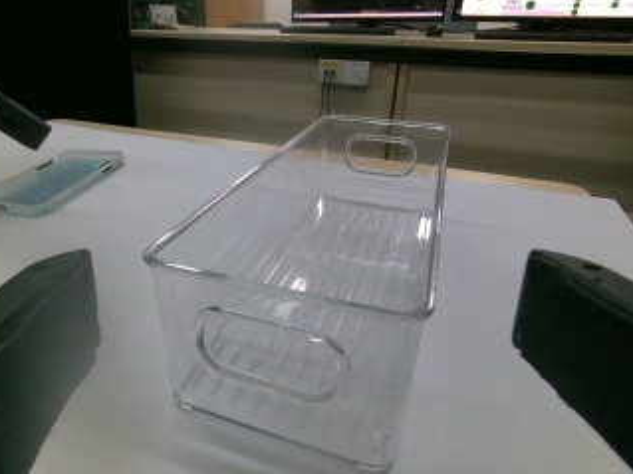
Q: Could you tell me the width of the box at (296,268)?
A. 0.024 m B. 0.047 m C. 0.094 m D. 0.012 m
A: C. 0.094 m
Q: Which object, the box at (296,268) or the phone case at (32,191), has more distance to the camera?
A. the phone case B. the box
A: A. the phone case
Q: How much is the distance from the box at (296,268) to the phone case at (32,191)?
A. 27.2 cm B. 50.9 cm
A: A. 27.2 cm
